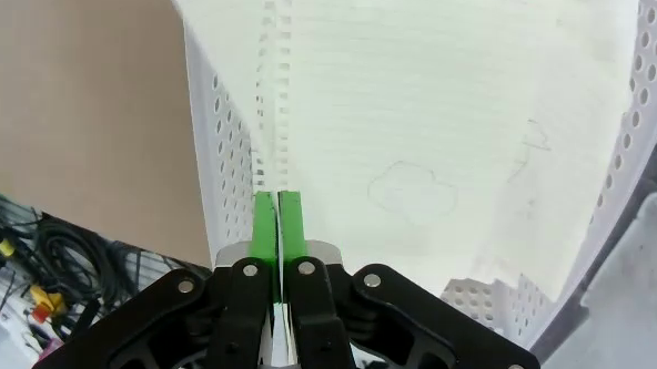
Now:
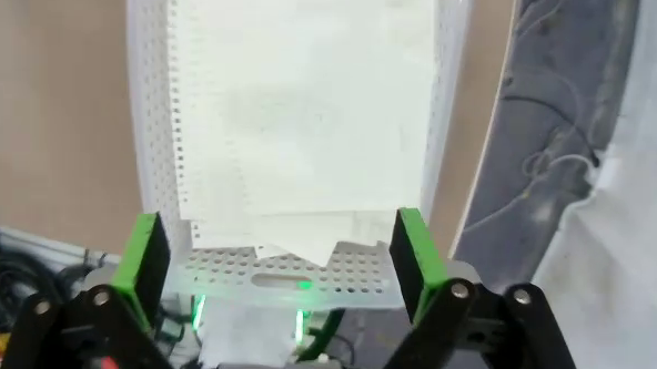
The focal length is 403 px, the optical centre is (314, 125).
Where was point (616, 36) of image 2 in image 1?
out of view
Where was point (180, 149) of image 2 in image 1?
[257, 159]
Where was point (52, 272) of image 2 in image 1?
[105, 241]
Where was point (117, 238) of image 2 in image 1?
[173, 240]
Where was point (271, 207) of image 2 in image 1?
[372, 239]
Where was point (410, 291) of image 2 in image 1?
on the gripper
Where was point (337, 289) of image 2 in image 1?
hidden
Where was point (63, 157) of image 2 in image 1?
[108, 148]
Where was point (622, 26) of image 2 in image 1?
out of view
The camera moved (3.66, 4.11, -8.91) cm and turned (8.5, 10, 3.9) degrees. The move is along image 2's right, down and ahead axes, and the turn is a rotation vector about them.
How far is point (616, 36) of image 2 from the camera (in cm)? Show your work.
In image 1: out of view, so can't triangulate
Estimated depth ≈ 112.1 cm
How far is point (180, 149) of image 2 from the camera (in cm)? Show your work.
In image 1: (257, 159)
Lens distortion: small
Without the rotation = (257, 159) rotated by (-8.5, -10, -3.9) degrees = (185, 230)
Shift in y = 230 - 149 = 81 px
Pixels from centre = 230 - 125 = 105 px
Depth = (focal length · move down - pixels from centre · move ahead) / shift = (403 · 4.11 - 105 · (-8.91)) / 81 = (1656.33 - (-935.55)) / 81 = 2591.88 / 81 = 32.0 cm
